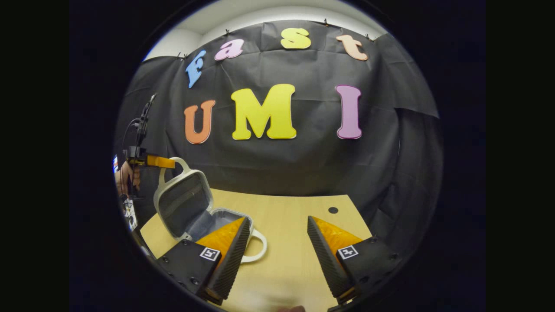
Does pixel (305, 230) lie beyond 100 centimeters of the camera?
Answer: nope
